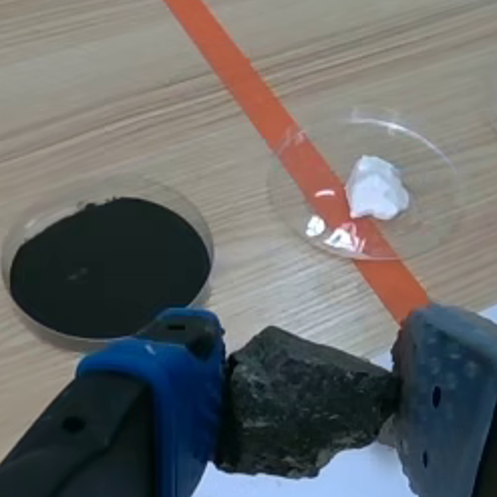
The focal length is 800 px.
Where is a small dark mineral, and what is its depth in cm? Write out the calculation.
Pixel: (302, 401)
Edges: (227, 396), (388, 416)
Apparent size = sqrt((388 - 227)^2 + (416 - 396)^2) = 162 px
True size ≈ 3.0 cm
Depth = focal length * true size / apparent size = 800 * 3.0 / 162 = 14.8 cm
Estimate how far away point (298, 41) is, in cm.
43.1
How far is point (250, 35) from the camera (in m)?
0.432
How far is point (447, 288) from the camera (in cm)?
34.2
